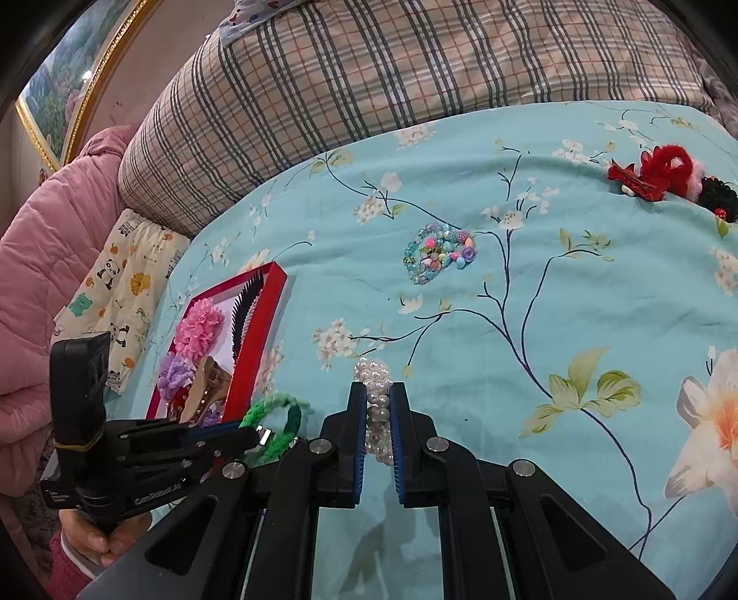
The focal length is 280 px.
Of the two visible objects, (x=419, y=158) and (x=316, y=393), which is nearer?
(x=316, y=393)

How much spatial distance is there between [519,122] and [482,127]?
5.2 cm

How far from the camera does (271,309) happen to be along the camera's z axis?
12.25 inches

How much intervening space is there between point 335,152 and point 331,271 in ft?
0.731

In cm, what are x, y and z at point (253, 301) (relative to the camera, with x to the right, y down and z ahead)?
(-14.0, -1.8, 31.4)

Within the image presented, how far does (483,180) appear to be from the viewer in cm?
25.1

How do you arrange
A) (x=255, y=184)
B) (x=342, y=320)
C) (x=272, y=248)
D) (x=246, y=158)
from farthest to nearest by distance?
1. (x=255, y=184)
2. (x=246, y=158)
3. (x=272, y=248)
4. (x=342, y=320)

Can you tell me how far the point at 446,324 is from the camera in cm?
20.8

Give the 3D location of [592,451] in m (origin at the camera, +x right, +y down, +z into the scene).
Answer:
(0.111, 0.068, 0.100)

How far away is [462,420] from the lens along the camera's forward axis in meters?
0.158

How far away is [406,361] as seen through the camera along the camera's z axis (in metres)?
0.214

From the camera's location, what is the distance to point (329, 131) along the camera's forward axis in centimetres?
38.8

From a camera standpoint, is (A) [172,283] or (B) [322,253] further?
(A) [172,283]

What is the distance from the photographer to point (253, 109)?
354 mm

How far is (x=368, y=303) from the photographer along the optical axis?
10.71 inches

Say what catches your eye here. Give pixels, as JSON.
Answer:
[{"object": "pearl bracelet", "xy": [376, 393]}]

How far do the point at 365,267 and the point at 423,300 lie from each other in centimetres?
8.7

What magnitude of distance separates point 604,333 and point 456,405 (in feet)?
0.341
